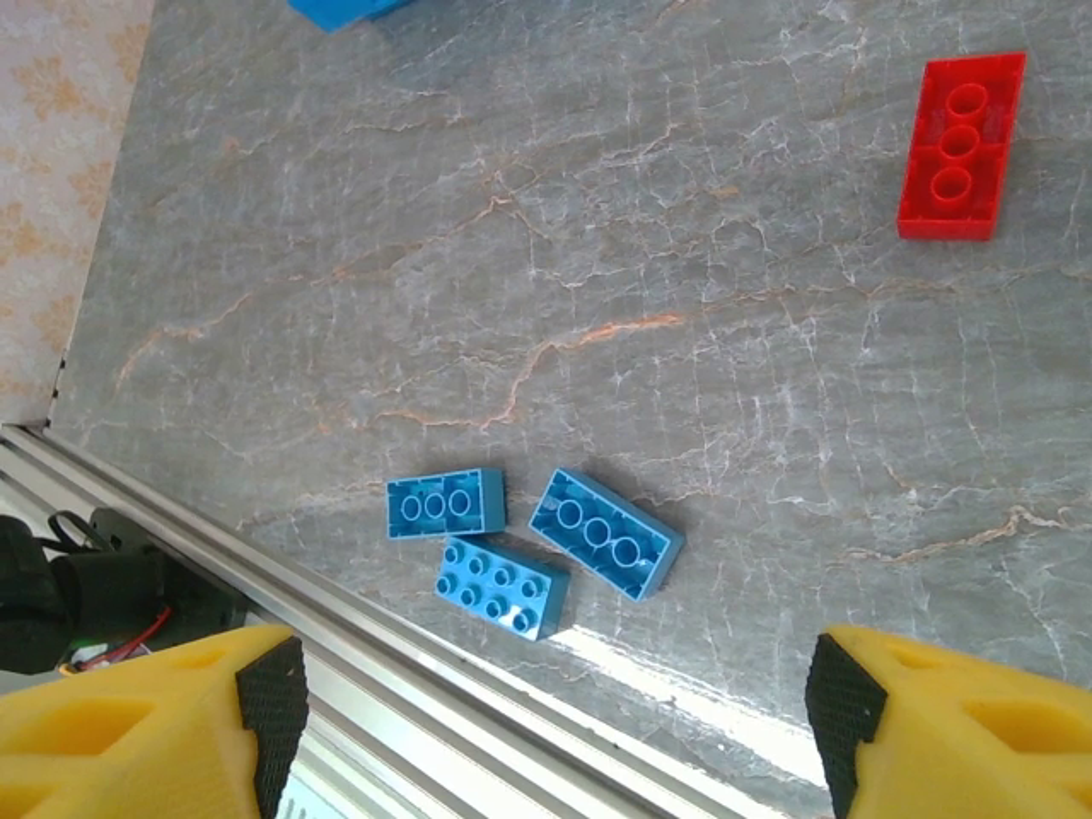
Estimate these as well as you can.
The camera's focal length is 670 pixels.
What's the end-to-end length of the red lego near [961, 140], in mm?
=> 67 millimetres.
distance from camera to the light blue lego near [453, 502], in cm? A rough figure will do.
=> 34 centimetres.
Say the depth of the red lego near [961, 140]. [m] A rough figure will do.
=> 0.25 metres.
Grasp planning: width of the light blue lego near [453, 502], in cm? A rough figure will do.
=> 3 centimetres.
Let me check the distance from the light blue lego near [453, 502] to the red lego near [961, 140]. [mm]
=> 269 millimetres.
